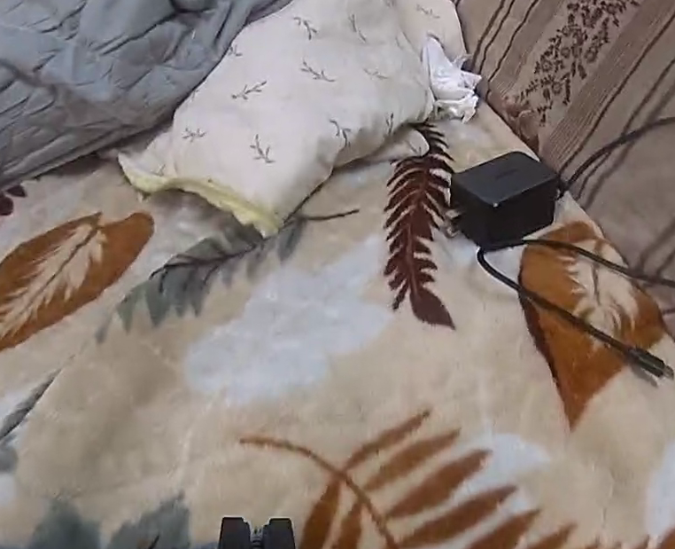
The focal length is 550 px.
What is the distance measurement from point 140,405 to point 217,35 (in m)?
0.283

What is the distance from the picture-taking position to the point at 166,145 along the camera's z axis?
40.4cm

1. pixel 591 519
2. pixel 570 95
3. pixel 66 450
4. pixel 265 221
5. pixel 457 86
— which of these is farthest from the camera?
pixel 457 86

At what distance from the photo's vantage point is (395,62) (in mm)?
415

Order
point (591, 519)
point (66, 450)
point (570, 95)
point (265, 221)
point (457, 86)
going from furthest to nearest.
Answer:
1. point (457, 86)
2. point (570, 95)
3. point (265, 221)
4. point (66, 450)
5. point (591, 519)

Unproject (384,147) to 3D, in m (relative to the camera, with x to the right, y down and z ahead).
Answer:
(0.037, -0.096, 0.405)

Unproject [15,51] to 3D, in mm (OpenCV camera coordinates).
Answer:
(-237, -189, 348)

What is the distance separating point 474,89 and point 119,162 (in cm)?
31.9

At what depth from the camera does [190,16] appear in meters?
0.369

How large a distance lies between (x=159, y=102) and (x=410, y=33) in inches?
9.01

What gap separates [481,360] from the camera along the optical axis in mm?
257

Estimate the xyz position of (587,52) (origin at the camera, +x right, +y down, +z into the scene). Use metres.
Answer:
(0.191, -0.173, 0.356)

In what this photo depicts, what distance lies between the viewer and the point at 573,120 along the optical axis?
368 millimetres

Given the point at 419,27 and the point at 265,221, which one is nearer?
the point at 265,221

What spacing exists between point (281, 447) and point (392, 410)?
0.176 feet

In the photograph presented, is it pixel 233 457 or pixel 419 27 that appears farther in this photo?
pixel 419 27

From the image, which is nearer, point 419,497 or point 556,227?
point 419,497

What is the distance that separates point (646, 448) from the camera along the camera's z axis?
0.207 meters

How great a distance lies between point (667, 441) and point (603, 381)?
0.140ft

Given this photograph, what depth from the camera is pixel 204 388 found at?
0.256m

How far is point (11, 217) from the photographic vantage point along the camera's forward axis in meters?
0.396

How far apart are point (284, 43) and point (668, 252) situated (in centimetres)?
29.0

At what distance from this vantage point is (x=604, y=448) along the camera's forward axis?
0.210m
